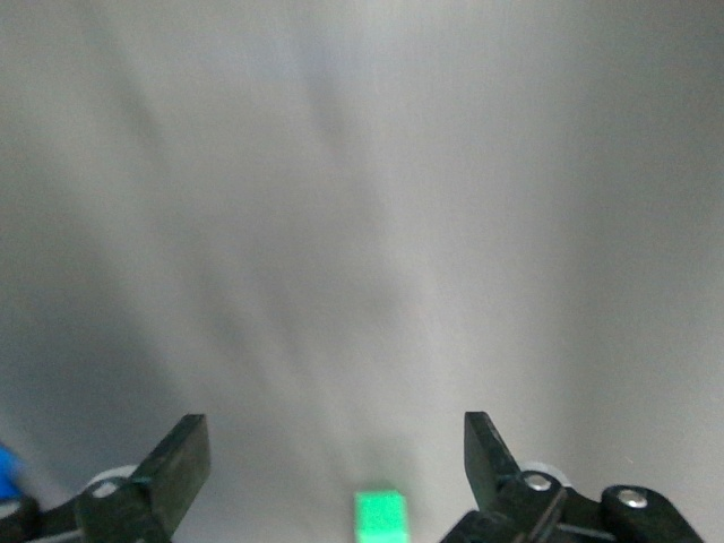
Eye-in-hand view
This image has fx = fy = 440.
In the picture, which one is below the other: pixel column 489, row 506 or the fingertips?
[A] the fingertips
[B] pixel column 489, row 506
[B]
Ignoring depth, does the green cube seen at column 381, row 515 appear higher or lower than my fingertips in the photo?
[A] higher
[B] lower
[B]
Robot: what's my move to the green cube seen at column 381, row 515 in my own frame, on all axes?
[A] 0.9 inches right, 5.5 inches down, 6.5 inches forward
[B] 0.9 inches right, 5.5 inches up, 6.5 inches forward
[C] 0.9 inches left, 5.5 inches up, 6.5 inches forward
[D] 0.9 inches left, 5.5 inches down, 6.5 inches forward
[A]
